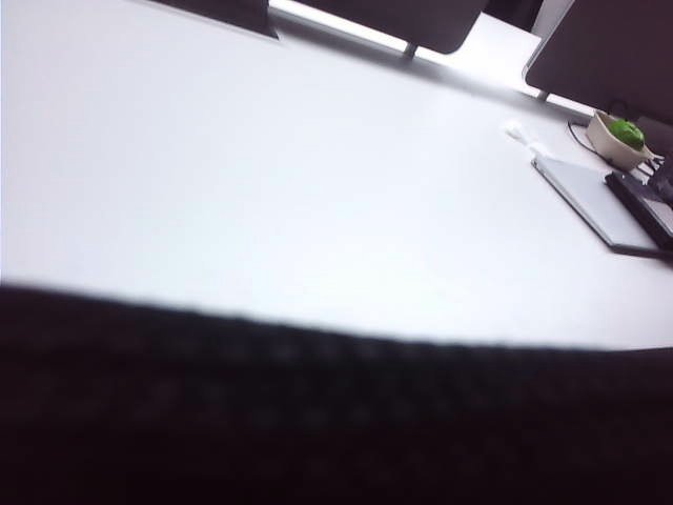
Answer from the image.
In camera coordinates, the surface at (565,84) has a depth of 44 inches.
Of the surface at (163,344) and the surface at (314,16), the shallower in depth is the surface at (163,344).
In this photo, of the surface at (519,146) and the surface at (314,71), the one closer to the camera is the surface at (314,71).
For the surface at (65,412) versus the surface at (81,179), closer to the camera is the surface at (65,412).
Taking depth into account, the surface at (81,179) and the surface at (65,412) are 7 inches apart.
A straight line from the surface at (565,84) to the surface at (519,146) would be 16 inches long.
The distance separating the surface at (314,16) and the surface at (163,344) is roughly 29 inches.
